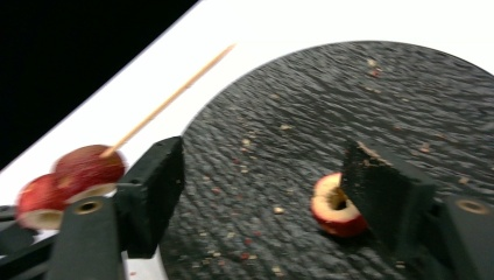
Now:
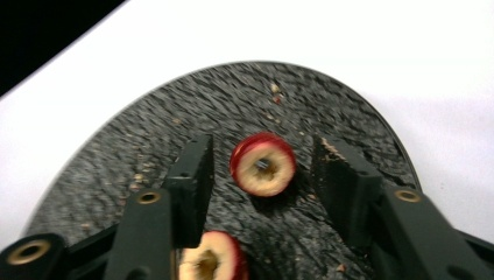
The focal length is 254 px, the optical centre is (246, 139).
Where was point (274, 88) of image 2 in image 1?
[371, 63]
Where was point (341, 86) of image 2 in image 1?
[447, 56]
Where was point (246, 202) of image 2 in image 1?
hidden
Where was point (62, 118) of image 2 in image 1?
[157, 102]
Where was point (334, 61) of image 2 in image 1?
[425, 40]
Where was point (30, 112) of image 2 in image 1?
[128, 99]
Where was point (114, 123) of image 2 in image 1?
[218, 99]
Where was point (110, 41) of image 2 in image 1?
[189, 38]
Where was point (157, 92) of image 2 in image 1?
[254, 73]
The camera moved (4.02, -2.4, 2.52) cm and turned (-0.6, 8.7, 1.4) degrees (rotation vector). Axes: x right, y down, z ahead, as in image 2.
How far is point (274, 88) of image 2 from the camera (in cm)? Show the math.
In image 1: (371, 63)
Lens distortion: small
Corrected for the turn = (371, 63) rotated by (0.6, -8.7, -1.4) degrees = (325, 62)
Parallax in x = 325 - 274 = 51 px
Pixels from centre = 325 - 246 = 79 px
Depth = (focal length * move right - pixels from centre * move ahead) / parallax = (254 * 4.02 - 79 * 2.52) / 51 = (1021.08 - 199.08) / 51 = 822 / 51 = 16.1 cm
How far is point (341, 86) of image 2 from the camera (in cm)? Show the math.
In image 1: (447, 56)
Lens distortion: small
Corrected for the turn = (447, 56) rotated by (0.6, -8.7, -1.4) degrees = (389, 57)
Parallax in x = 389 - 341 = 48 px
Pixels from centre = 389 - 246 = 143 px
Depth = (focal length * move right - pixels from centre * move ahead) / parallax = (254 * 4.02 - 143 * 2.52) / 48 = (1021.08 - 360.36) / 48 = 660.72 / 48 = 13.8 cm
